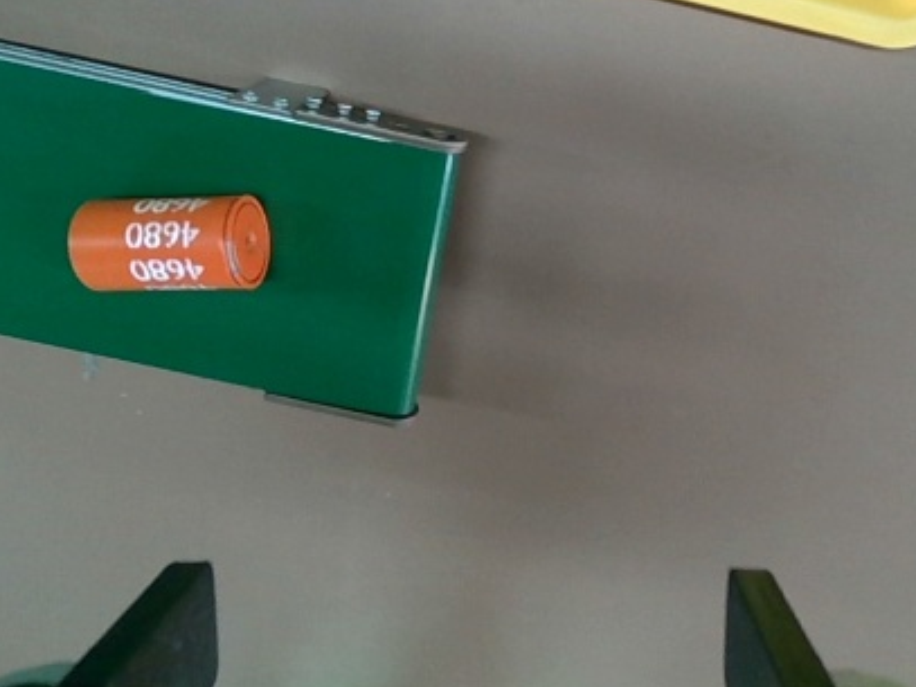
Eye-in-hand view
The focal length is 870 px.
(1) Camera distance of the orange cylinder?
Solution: 0.414 metres.
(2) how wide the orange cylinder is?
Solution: 0.044 metres.
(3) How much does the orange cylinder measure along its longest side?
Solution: 0.095 metres.
